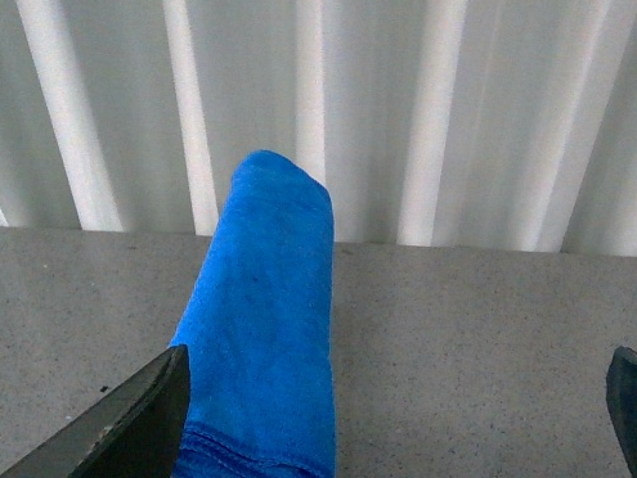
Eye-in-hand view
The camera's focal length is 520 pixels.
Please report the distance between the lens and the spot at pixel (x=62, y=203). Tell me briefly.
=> About 28.8 inches.
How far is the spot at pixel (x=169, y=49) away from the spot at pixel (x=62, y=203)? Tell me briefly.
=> Just about 11.2 inches.
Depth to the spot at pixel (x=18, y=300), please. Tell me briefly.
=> About 22.8 inches.
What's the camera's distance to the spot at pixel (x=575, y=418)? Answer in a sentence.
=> It's roughly 17.2 inches from the lens.
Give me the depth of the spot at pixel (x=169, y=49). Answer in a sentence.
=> The spot at pixel (x=169, y=49) sits about 23.3 inches away.
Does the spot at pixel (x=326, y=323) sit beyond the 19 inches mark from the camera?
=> Nope.
